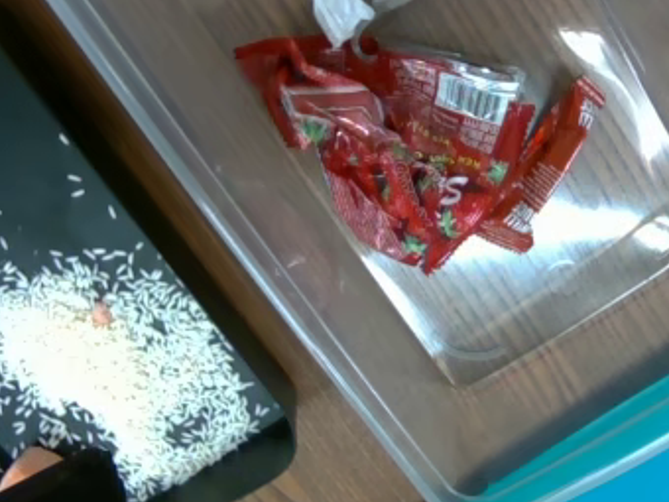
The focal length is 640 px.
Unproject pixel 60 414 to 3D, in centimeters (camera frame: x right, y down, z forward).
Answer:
(-14.2, 8.6, 35.7)

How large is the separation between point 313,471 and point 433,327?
0.106 meters

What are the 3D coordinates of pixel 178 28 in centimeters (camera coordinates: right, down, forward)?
(-7.0, -10.2, 30.6)

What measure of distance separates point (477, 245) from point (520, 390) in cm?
8.4

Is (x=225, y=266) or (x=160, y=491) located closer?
(x=225, y=266)

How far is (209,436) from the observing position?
0.351 m

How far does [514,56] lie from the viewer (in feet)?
0.947

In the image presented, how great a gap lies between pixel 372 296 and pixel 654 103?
0.544ft

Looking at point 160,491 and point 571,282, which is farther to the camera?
point 160,491

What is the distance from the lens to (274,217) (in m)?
0.321

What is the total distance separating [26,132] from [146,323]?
4.17 inches

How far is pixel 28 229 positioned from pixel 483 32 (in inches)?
9.36

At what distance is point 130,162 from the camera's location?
12.81 inches

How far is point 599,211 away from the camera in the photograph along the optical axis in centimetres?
30.1

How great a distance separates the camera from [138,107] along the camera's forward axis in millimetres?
211

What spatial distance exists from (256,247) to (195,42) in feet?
0.425

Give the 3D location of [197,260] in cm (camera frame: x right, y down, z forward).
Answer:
(-6.7, 0.5, 33.3)

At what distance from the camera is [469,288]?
1.045 ft

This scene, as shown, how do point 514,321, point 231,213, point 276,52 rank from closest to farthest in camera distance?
point 231,213
point 276,52
point 514,321

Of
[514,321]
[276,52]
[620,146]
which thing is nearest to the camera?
[276,52]

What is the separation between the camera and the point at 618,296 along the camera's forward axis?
0.310m

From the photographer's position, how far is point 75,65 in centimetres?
31.8

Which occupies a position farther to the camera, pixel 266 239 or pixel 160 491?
pixel 160 491
